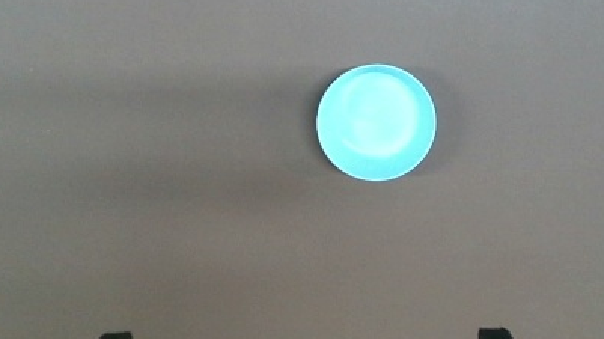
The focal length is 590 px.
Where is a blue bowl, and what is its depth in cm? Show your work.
Pixel: (377, 110)
Opposite edges: (317, 122), (436, 122)
Apparent size = 436 - 317 = 119 px
Physical size ≈ 12.3 cm
Depth = focal length × physical size / apparent size = 590 × 12.3 / 119 = 61.0 cm
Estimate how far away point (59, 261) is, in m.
0.68
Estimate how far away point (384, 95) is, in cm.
60.9
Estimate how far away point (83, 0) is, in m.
0.62
